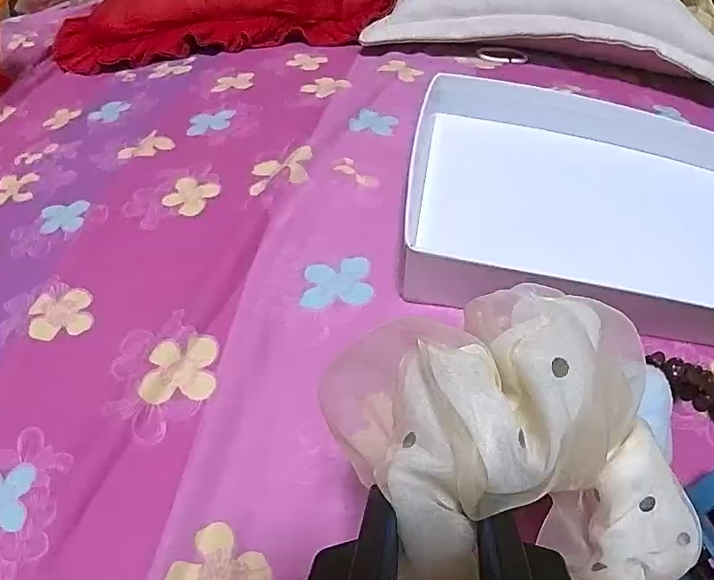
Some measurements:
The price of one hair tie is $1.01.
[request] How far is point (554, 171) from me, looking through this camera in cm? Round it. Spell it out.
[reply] Thirty-five centimetres.
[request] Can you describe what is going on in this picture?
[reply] A dark gripper is at a gathered, cream-coloured spotted fabric accessory above a pink and purple flowered cloth. An open, empty white box sits nearby, with a red ruffled item and a white cushion at the back. A dark beaded item and something blue are partly visible at the right edge.
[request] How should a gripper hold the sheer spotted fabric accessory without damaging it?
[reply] Pinch a gathered part gently and lift slowly so the thin fabric doesn't snag or tear.
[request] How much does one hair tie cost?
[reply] One hair tie costs $1.01.
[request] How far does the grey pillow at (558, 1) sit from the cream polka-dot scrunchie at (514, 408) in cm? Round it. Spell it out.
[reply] Forty-nine centimetres.
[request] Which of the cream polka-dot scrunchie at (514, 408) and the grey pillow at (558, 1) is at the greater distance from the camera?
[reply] The grey pillow.
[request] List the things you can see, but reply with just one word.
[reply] Bedding
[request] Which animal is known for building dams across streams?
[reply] Beavers are known for building dams across streams.
